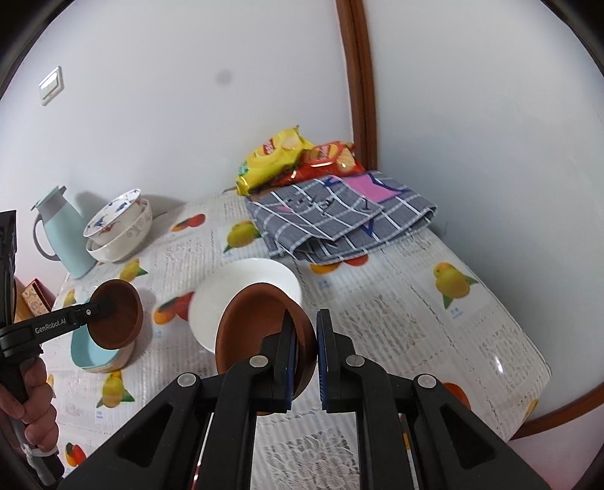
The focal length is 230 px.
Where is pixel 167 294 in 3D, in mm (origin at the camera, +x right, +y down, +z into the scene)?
(-223, 61, 321)

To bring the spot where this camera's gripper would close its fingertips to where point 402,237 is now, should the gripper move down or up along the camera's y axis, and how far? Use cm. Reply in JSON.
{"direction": "up", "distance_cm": 6.7}

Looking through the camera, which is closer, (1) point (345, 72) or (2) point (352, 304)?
(2) point (352, 304)

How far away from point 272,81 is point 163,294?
1.747ft

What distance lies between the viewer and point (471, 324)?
0.215 metres

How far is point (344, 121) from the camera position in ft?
1.915

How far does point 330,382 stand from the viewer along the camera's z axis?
0.067 m

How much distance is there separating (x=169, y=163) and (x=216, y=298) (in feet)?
1.443

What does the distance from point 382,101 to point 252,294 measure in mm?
602

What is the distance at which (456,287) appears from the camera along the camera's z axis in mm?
255

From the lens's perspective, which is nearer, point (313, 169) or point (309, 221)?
point (309, 221)

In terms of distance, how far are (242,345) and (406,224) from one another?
29.0 centimetres

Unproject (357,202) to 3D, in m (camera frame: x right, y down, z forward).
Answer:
(0.084, -0.091, 0.375)

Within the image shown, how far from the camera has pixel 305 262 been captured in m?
0.331

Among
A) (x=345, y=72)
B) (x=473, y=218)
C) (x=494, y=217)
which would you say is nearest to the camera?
(x=494, y=217)

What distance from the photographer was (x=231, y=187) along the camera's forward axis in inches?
22.29

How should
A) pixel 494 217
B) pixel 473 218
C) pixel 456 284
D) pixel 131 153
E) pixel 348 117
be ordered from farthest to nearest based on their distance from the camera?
pixel 348 117 → pixel 131 153 → pixel 473 218 → pixel 494 217 → pixel 456 284

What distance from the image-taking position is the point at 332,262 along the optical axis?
305mm

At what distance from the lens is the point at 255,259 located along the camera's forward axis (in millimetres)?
268

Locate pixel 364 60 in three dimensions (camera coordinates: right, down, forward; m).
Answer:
(0.149, -0.511, 0.429)

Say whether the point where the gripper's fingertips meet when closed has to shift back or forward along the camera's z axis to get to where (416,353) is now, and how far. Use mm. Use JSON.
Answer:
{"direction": "forward", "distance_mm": 83}

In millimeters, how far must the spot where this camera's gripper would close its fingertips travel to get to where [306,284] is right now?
177

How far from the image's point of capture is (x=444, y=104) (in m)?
0.313

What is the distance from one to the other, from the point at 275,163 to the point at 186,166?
0.845ft

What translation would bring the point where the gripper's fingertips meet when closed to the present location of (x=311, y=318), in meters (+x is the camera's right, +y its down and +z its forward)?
(0.004, 0.035, 0.137)

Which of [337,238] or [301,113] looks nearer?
[337,238]

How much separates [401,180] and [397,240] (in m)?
0.308
